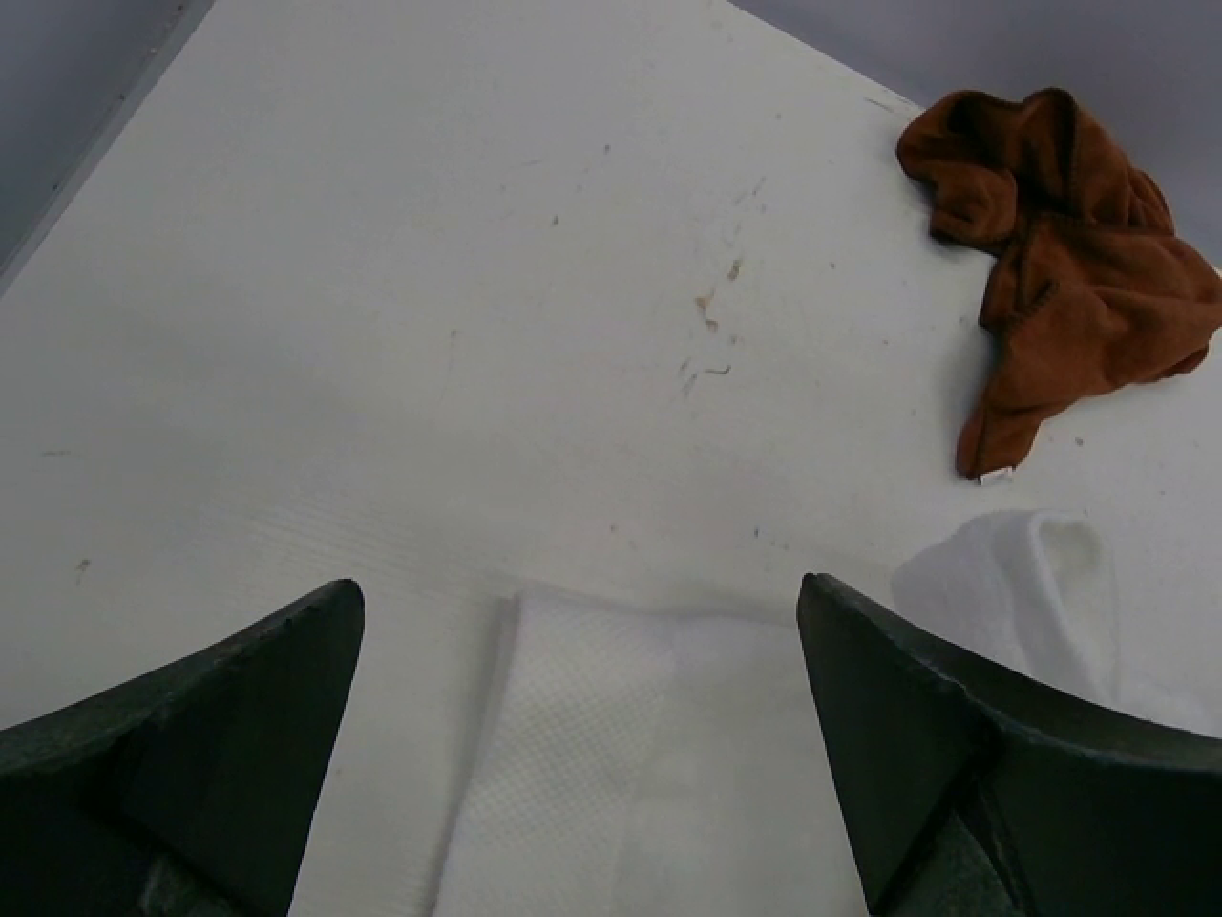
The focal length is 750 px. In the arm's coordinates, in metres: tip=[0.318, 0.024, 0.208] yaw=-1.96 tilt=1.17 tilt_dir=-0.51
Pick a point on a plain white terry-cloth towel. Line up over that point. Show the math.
Plain white terry-cloth towel: at (652, 778)
Spot straight below the gripper: (473, 651)
Error right in the picture ≈ 0.082 m
Error up in the picture ≈ -0.054 m
Picture right, in the arm's axes = (cos(yaw), sin(yaw)) = (cos(-1.96), sin(-1.96)) = (-0.379, -0.925)
Picture up, in the arm's axes = (-sin(yaw), cos(yaw)) = (0.925, -0.379)
Move = error right × picture right + error up × picture up = 0.082 × (-0.379, -0.925) + (-0.054) × (0.925, -0.379) = (-0.081, -0.055) m
Goal = tip + move = (0.318, 0.024) + (-0.081, -0.055) = (0.237, -0.031) m
Distance to move = √((-0.081)² + (-0.055)²) = 0.098 m
Lined up to begin with (within 0.02 m)? 0.098 ≥ 0.02, so no
